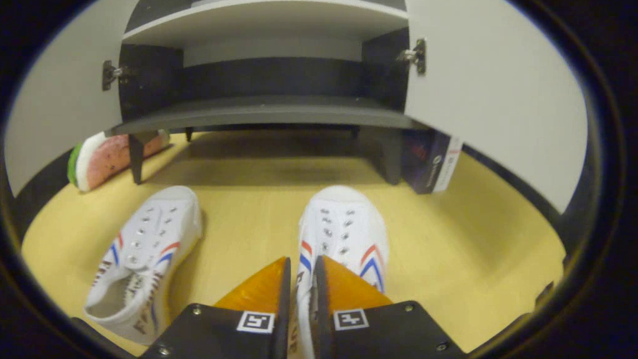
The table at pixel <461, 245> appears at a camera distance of 194 mm.
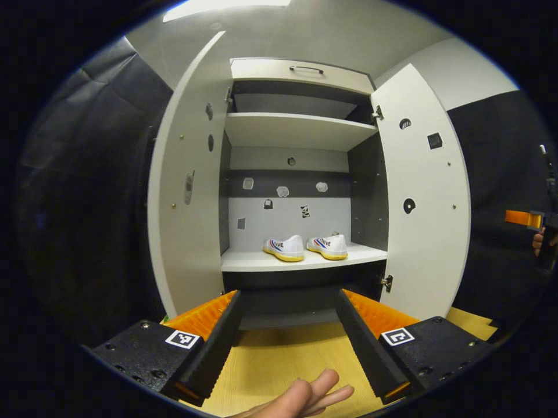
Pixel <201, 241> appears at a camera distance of 289 mm.
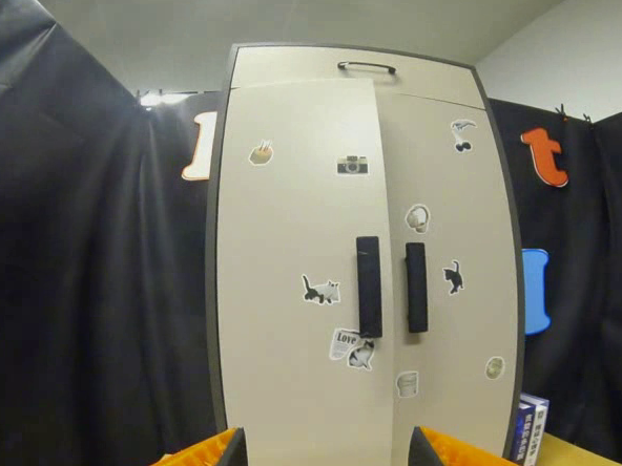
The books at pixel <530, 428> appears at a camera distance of 418 mm.
